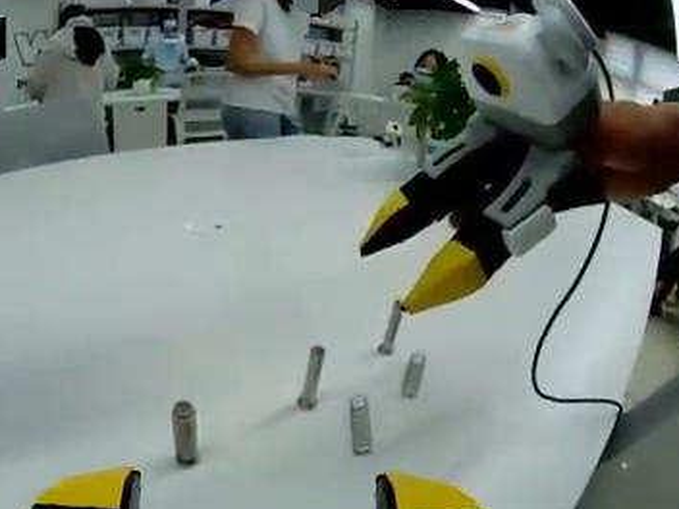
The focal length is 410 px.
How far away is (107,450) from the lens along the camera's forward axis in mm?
234

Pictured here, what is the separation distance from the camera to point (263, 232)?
61.8 cm

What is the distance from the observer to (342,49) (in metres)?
6.247

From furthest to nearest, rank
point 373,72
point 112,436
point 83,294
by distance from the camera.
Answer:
point 373,72 > point 83,294 > point 112,436

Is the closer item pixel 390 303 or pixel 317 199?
pixel 390 303

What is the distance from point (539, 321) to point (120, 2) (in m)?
6.125

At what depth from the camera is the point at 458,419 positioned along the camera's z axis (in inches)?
13.03

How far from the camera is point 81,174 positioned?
0.803 meters

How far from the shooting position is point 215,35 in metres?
4.867

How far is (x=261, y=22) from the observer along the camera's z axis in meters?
1.387

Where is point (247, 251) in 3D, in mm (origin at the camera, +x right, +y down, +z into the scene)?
(-126, -5, 553)

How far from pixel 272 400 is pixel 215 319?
0.411ft

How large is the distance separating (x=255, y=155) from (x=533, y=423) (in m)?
0.958

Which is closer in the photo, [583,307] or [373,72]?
[583,307]

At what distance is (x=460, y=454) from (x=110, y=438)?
275mm

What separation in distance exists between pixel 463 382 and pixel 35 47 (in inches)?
248.35

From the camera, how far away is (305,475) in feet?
0.842

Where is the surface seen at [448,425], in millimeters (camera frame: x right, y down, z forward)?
(99, 143, 322)

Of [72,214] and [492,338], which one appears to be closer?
[492,338]

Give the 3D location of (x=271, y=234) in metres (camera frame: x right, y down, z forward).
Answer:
(-0.104, -0.031, 0.616)

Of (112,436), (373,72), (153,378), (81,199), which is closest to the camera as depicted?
(112,436)

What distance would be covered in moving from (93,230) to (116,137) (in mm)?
2528

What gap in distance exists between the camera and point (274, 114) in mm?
1567
